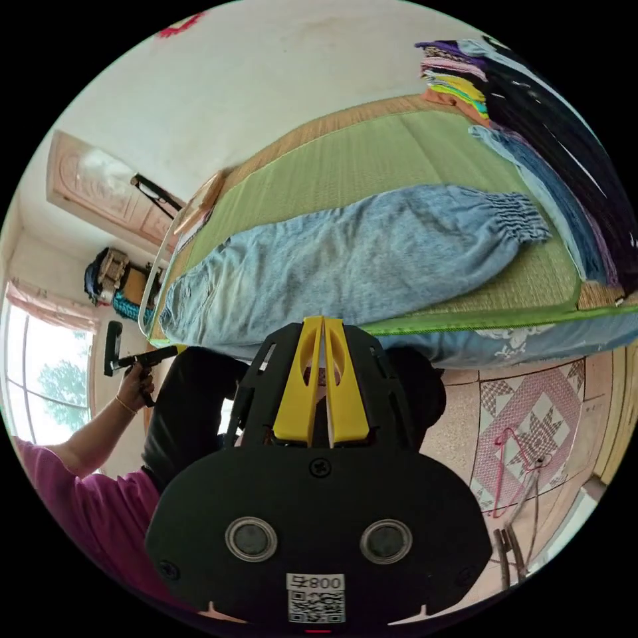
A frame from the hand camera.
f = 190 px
true distance the point at (445, 252) to the point at (332, 252): 0.183 meters
closer to camera (the point at (272, 294) vs the point at (222, 268)): the point at (272, 294)
the point at (449, 317) depth value: 0.201 meters
Euclidean distance the point at (222, 268) to the point at (449, 317): 0.589 meters
measured depth of the point at (303, 186): 0.450 meters
the point at (171, 249)–the point at (303, 186) distance: 2.247 meters
